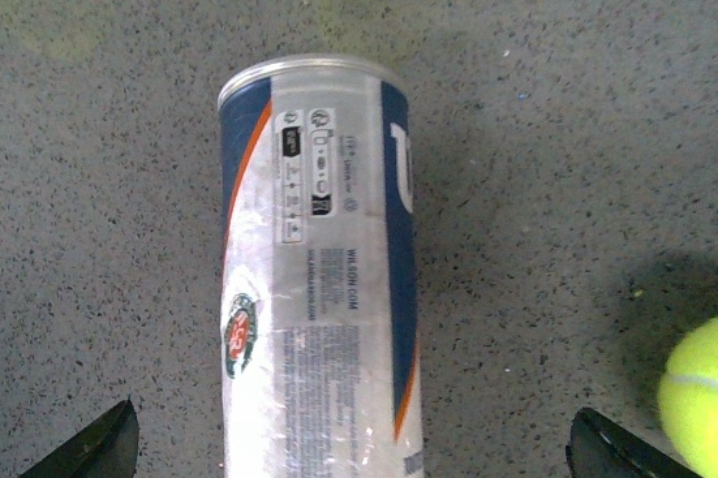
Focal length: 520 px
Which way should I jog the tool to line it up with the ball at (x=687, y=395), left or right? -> right
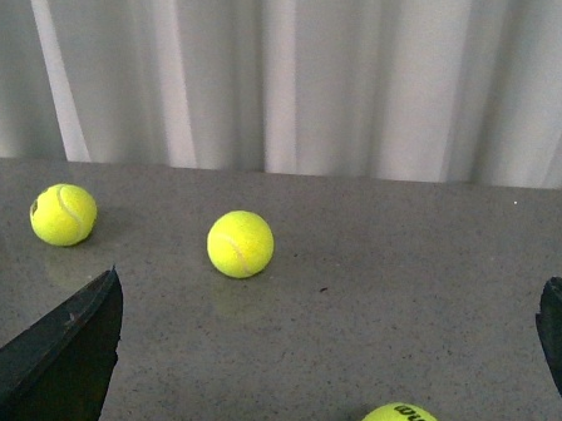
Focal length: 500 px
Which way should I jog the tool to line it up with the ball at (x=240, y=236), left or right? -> left
